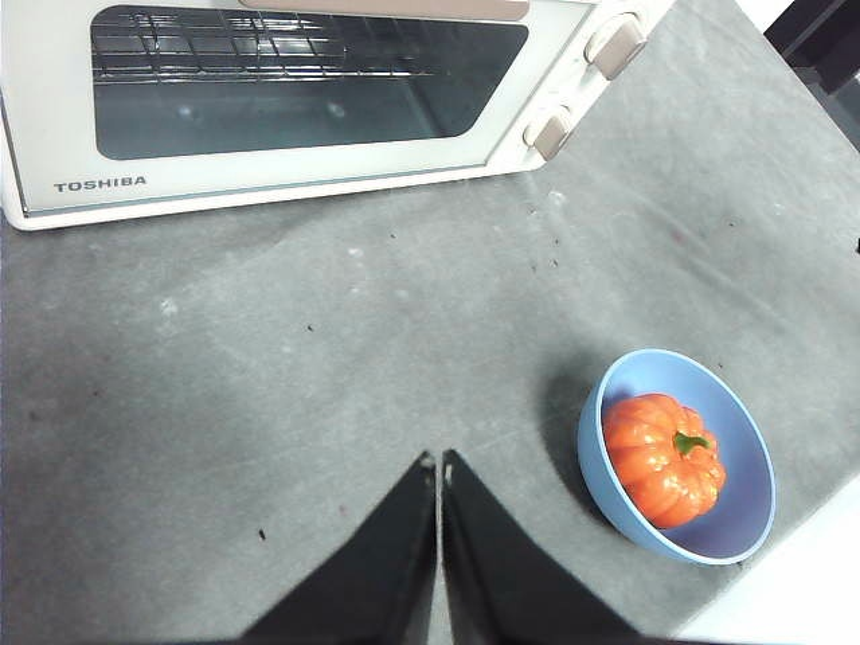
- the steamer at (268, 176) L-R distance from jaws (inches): 4.0 to the left
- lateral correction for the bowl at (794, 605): right
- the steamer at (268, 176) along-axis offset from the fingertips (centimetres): 26.3
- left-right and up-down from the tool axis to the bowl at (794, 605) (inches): 9.7 to the right, then 10.4 down
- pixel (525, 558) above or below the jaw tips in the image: below
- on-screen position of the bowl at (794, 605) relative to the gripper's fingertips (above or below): below
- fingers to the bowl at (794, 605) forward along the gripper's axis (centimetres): 22.8
